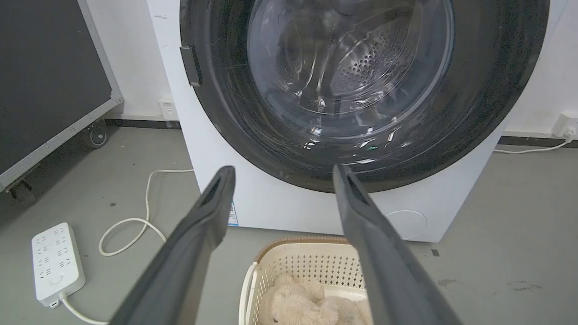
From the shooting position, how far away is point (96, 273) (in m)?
0.61

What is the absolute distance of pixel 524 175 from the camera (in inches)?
33.74

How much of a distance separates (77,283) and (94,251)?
104mm

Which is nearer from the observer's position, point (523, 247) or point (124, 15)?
point (523, 247)

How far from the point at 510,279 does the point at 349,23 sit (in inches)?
27.33

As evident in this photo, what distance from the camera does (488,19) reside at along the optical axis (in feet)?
0.95

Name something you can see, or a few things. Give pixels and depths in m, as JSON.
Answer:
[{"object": "black wheeled case", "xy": [30, 68], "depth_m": 0.715}, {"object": "door", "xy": [363, 74], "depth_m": 0.425}]

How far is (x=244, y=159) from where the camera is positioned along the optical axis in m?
0.53

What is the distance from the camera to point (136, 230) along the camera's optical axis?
2.323 feet

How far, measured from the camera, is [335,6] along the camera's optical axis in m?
0.36

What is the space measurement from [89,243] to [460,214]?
1084 mm

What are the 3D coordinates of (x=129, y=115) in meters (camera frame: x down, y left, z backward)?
(-0.227, 0.771, -1.176)

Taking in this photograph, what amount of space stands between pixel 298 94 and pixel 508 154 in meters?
1.00

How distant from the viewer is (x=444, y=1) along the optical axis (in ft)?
1.06

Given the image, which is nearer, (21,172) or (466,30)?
(466,30)

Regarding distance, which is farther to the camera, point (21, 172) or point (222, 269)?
point (21, 172)

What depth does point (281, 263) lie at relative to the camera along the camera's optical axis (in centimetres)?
51.7

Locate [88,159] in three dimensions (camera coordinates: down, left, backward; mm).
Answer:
(-13, 842, -1017)
